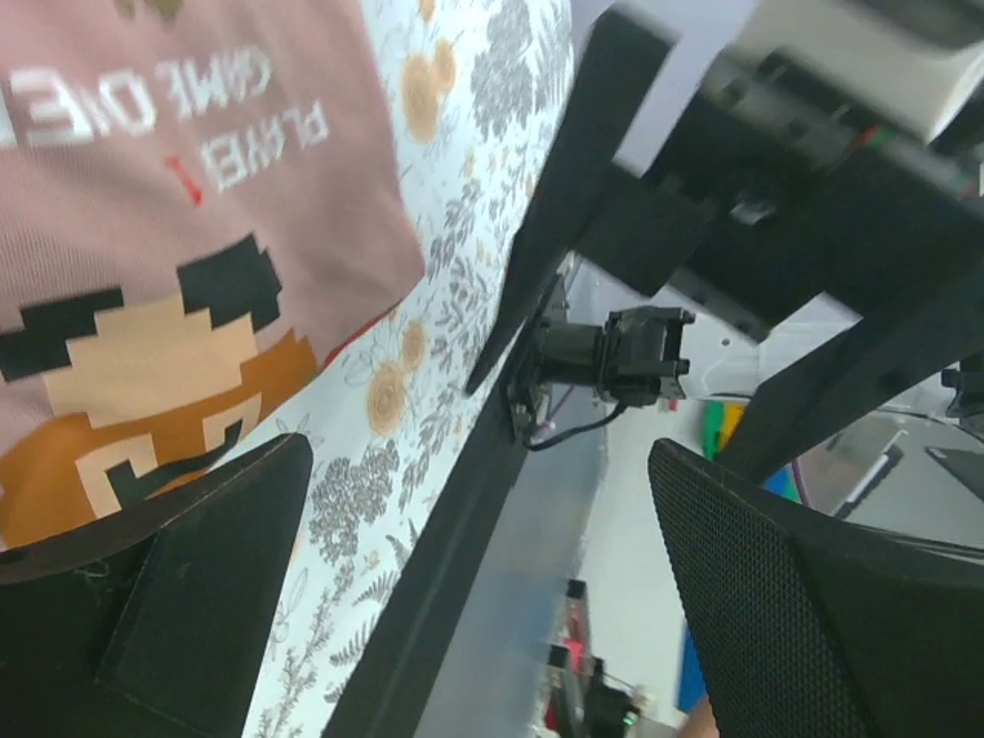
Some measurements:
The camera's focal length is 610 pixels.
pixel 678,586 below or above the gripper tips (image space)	below
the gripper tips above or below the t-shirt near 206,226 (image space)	below
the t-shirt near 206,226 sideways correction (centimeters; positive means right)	-7.6
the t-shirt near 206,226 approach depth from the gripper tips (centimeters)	5.8
